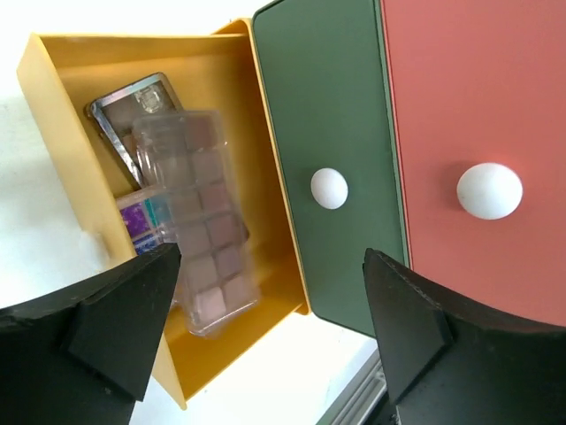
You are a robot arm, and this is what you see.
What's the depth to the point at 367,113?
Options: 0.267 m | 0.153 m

0.153 m

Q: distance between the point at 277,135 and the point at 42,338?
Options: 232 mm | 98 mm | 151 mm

151 mm

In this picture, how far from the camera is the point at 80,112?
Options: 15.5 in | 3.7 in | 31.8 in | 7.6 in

7.6 in

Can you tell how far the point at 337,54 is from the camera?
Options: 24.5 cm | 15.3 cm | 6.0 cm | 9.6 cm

15.3 cm

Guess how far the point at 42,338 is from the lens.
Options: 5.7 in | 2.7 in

2.7 in

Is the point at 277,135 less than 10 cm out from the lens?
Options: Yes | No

No

